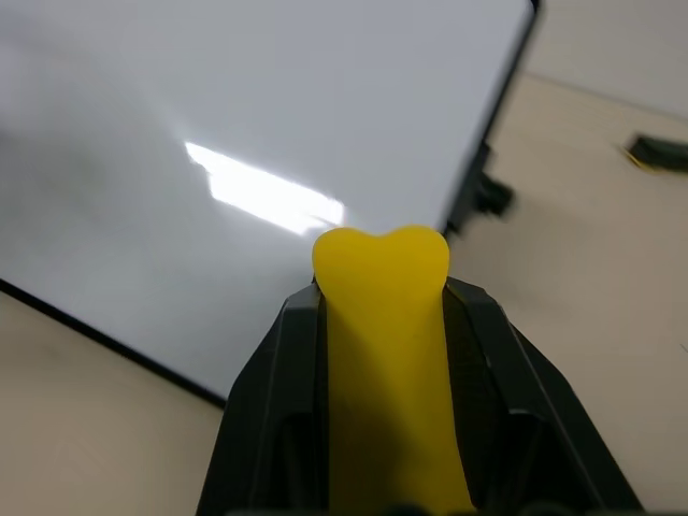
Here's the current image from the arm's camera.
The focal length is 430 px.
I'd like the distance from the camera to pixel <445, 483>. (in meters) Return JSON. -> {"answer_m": 0.078}
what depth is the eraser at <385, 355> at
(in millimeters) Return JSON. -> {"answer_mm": 88}
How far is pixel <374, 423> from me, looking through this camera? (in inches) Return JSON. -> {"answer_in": 3.3}
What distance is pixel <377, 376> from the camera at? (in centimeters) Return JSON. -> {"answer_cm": 8.7}
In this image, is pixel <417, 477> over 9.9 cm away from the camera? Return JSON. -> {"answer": false}
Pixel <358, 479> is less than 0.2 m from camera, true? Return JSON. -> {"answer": true}
